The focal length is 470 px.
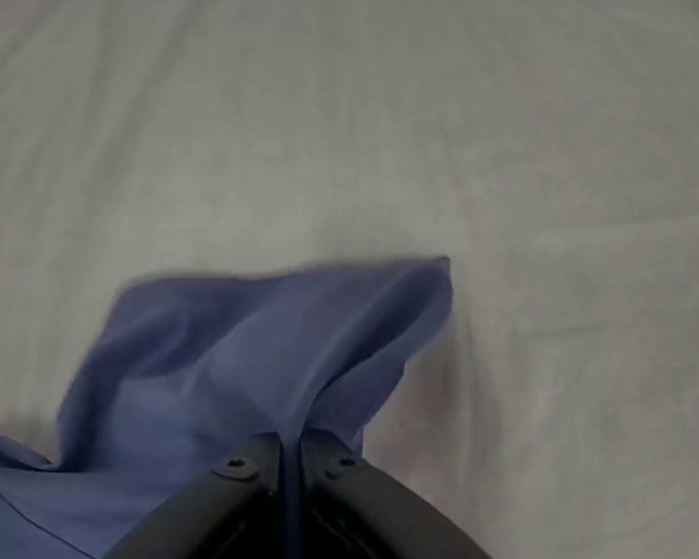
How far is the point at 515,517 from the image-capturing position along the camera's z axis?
6.91 inches

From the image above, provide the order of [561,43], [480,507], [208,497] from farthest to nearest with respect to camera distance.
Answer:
[561,43], [480,507], [208,497]

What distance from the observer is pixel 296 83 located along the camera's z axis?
32.9 centimetres

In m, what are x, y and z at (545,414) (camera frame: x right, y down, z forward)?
(0.088, 0.062, 0.198)

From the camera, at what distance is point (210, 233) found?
0.827ft

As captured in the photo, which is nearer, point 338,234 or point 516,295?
point 516,295

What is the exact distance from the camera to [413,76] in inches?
13.10

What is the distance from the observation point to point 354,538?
2.77 inches

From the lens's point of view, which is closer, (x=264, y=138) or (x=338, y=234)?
(x=338, y=234)

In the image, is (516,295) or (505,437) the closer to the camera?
(505,437)

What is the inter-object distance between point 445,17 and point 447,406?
0.352 meters

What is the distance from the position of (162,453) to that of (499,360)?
6.03 inches

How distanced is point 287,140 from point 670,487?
0.290 metres

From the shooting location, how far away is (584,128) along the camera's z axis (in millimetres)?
298

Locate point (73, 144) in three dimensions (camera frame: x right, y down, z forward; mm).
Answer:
(-202, -96, 297)

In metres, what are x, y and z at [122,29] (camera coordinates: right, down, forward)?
(-0.233, -0.258, 0.406)

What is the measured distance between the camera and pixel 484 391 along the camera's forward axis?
20.5cm

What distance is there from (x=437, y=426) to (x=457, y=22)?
0.353 m

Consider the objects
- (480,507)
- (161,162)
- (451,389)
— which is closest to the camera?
(480,507)

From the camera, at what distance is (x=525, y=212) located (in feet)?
0.847

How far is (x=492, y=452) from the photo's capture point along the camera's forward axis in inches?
7.49

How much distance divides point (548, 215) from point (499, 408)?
118 millimetres

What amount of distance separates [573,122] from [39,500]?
1.254ft
